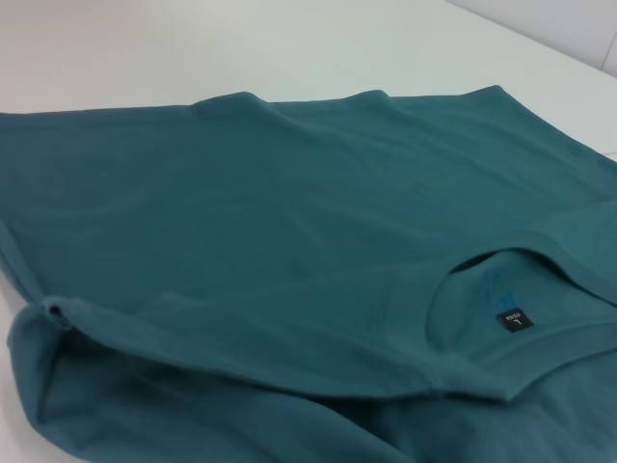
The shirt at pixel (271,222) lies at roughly 37 cm from the camera.
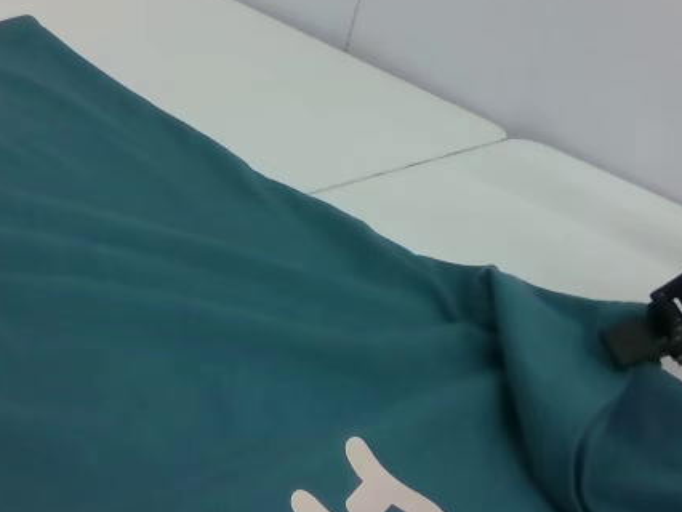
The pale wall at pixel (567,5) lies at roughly 81 cm from the camera.
